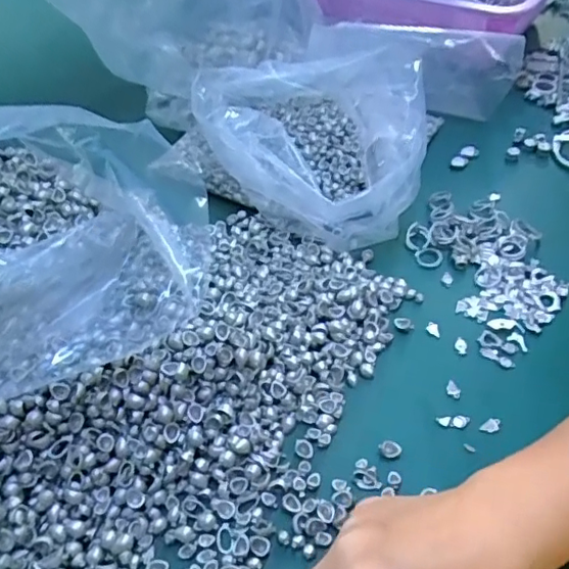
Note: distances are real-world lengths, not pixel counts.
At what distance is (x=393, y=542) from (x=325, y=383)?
15.1 centimetres

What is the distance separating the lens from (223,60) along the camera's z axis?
0.592 m

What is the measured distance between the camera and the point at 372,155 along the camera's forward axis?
0.511 metres

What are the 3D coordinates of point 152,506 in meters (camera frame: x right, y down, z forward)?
(-0.079, 0.133, 0.344)

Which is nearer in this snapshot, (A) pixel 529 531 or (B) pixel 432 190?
(A) pixel 529 531

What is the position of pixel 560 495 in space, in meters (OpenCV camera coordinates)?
(0.126, 0.096, 0.257)

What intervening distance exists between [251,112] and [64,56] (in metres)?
0.439

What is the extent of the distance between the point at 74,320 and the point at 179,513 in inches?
6.02

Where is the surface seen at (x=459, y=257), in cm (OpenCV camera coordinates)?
(13.9, -2.1, 46.1)

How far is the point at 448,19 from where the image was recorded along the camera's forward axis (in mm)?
592

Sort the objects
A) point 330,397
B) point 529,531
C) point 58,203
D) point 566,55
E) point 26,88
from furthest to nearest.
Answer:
point 26,88
point 566,55
point 58,203
point 330,397
point 529,531

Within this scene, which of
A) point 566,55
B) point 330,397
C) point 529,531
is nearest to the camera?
point 529,531

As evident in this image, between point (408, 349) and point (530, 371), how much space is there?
8.4cm

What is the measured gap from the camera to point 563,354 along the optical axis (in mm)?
399

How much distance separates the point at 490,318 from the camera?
42.5 centimetres

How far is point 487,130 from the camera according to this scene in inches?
22.07

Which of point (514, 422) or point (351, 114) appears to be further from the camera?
point (351, 114)

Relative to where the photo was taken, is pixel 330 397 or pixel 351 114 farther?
pixel 351 114

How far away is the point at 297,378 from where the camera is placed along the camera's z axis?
1.296ft

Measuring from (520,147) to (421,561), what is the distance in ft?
1.368

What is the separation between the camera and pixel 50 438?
35.1cm

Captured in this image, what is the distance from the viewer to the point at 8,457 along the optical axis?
0.344m

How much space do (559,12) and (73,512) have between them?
706 mm
